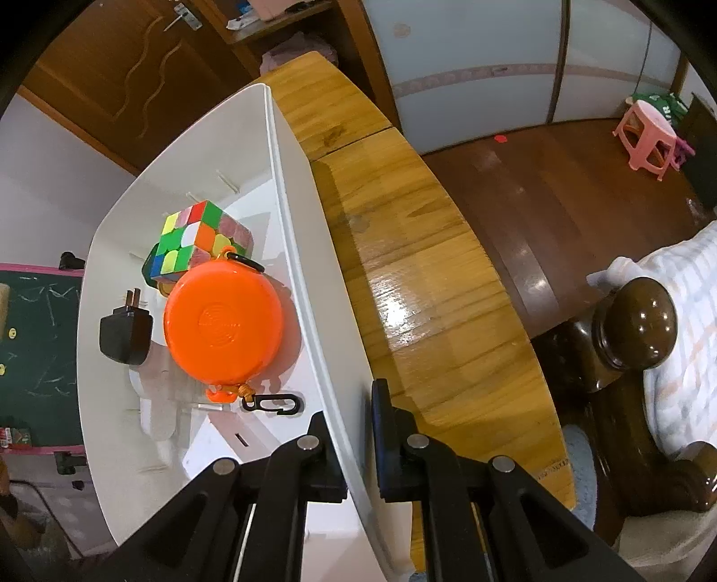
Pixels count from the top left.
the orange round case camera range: 142 millimetres.
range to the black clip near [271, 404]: 170 millimetres.
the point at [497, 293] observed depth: 149 millimetres.
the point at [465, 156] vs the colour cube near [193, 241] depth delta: 746 millimetres.
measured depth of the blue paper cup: No blue paper cup visible.
